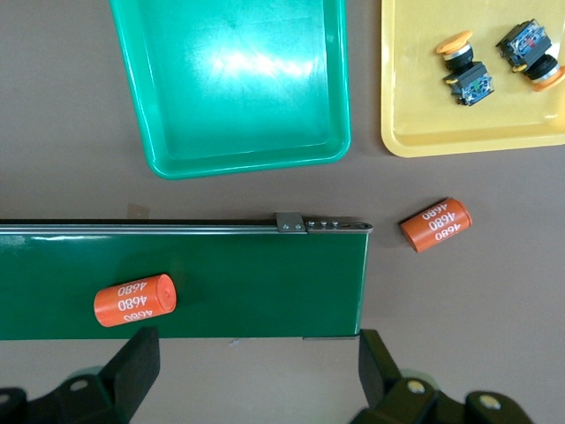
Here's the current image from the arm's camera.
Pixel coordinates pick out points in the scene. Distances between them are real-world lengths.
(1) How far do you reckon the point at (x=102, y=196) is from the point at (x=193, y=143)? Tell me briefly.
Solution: roughly 14.5 cm
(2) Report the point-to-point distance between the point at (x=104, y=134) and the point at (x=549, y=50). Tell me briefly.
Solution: approx 56.1 cm
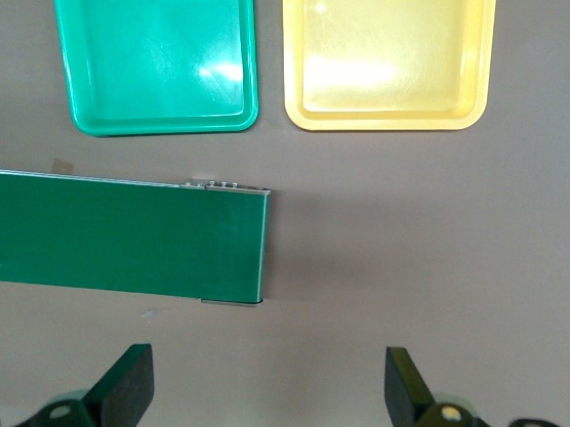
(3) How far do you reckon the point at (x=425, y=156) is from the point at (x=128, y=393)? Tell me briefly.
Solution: roughly 50.7 cm
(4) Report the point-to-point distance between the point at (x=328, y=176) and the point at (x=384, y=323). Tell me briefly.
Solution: approx 24.5 cm
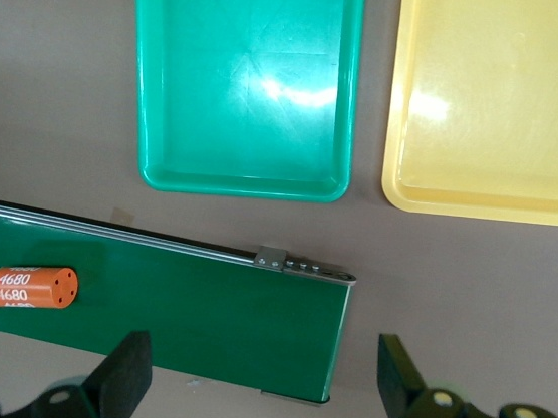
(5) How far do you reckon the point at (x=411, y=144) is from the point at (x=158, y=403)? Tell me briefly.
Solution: roughly 49.9 cm
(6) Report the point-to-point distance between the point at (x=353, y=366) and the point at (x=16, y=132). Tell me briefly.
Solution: approx 53.6 cm
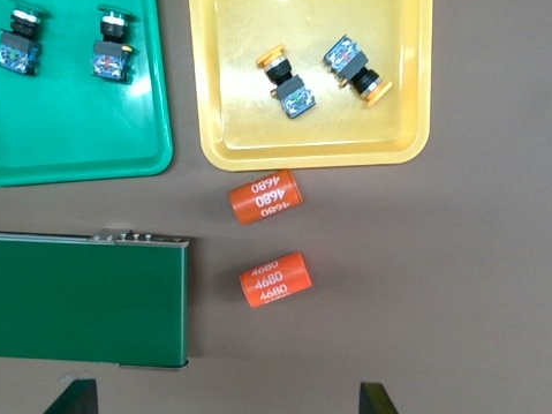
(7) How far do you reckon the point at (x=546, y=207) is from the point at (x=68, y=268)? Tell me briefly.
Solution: roughly 58.5 cm
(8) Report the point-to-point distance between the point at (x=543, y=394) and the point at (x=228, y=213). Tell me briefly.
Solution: approx 49.7 cm
